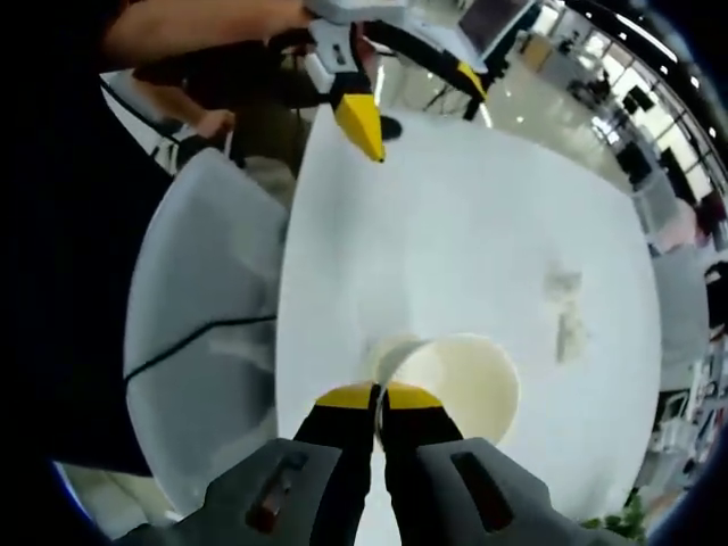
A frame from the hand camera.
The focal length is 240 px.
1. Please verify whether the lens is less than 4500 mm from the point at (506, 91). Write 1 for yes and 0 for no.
1
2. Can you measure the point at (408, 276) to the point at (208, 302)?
approx 25.8 cm
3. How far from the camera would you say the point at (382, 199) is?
Approximately 35.7 cm.
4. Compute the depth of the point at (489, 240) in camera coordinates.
35.9 cm, roughly.
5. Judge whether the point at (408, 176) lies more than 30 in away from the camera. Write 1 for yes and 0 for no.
0
